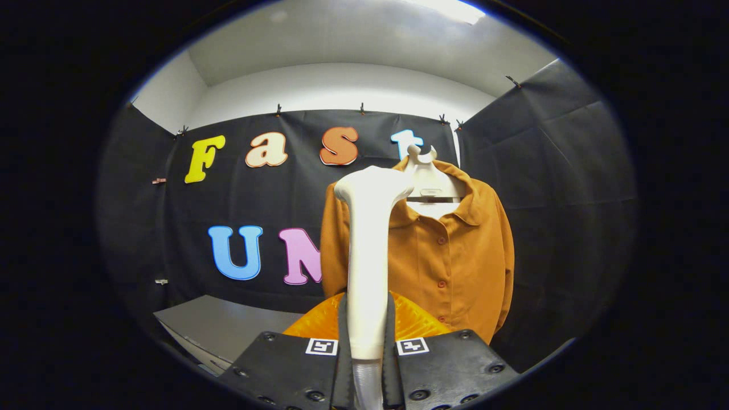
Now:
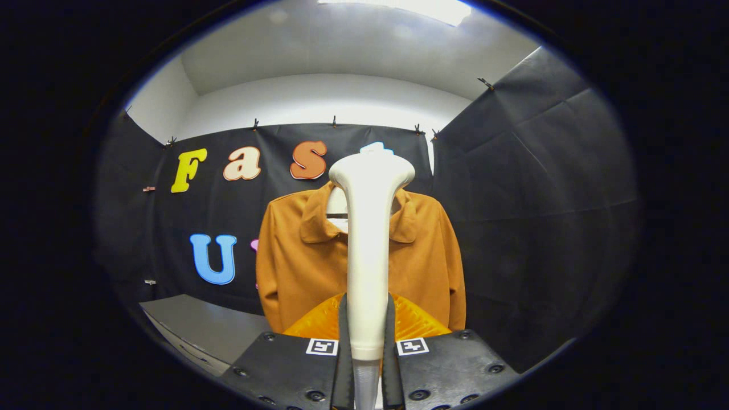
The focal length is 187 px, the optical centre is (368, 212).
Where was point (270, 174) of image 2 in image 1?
[299, 160]
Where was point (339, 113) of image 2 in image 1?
[366, 100]
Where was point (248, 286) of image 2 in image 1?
[276, 280]
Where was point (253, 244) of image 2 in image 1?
[282, 234]
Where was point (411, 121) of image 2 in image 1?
[436, 111]
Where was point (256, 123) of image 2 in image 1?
[279, 108]
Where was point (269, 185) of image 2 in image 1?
[297, 171]
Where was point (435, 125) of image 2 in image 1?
[460, 116]
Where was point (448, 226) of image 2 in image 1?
[501, 210]
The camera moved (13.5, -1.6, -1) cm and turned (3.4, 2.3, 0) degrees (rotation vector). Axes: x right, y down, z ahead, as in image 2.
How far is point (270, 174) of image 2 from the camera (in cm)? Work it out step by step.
Same point in image 1: (299, 160)
Lens distortion: too large to triangulate
Depth by eye ≈ 86.6 cm
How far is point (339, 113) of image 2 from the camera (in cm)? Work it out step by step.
Same point in image 1: (366, 100)
Lens distortion: too large to triangulate
Depth by eye ≈ 108.5 cm
